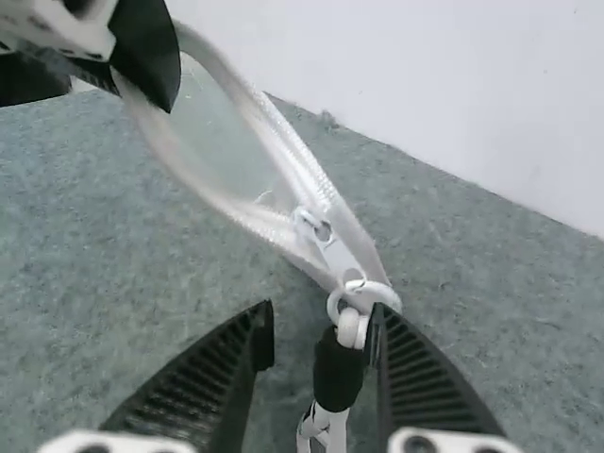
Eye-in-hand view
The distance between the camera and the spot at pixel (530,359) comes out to 0.31 m.
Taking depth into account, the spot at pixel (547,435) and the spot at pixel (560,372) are 0.05 m apart.
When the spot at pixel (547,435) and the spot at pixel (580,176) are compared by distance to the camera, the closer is the spot at pixel (547,435).
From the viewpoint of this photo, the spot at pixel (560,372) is 0.30 m away.
